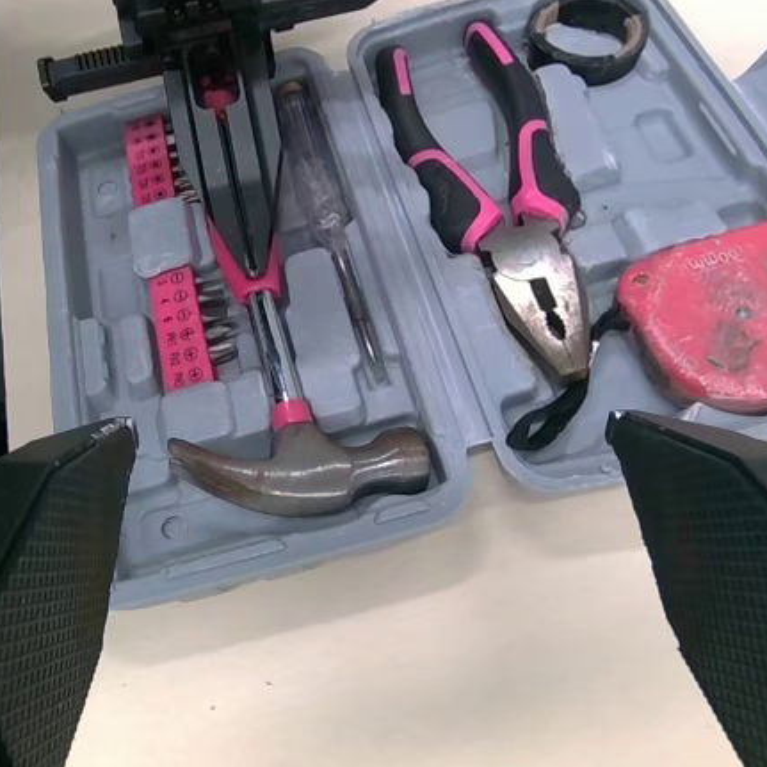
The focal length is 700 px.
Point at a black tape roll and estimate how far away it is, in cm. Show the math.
Position in the image: (597, 11)
Edge pixels: (530, 18), (641, 50)
Apparent size = √((641 - 530)² + (50 - 18)²) = 116 px
Actual size ≈ 4.4 cm
Distance from the camera = focal length · actual size / apparent size = 700 · 4.4 / 116 = 26.6 cm
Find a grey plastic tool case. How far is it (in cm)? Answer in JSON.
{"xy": [680, 153], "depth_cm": 24.0}
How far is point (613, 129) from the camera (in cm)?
25.1
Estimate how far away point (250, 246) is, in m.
0.231
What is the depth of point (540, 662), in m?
0.187
